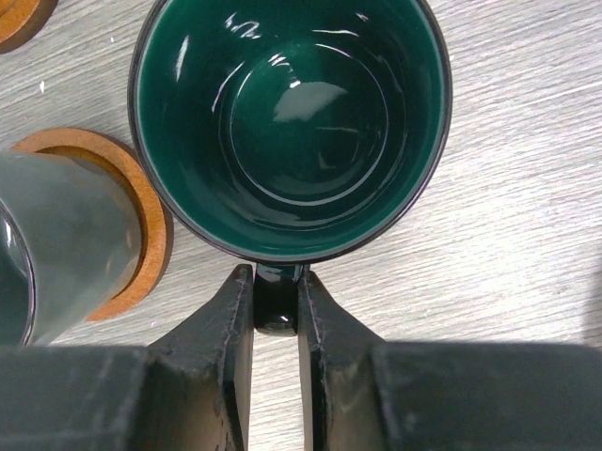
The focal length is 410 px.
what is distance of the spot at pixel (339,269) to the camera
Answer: That's 8.7 in.
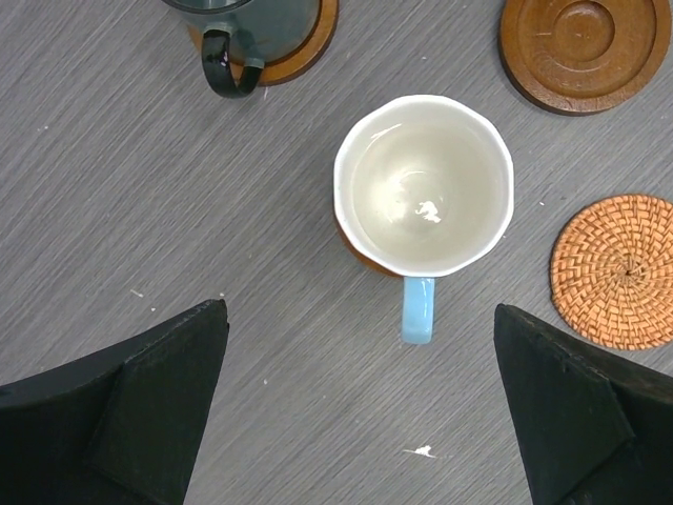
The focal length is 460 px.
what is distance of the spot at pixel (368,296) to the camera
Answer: That's 13.0 in.
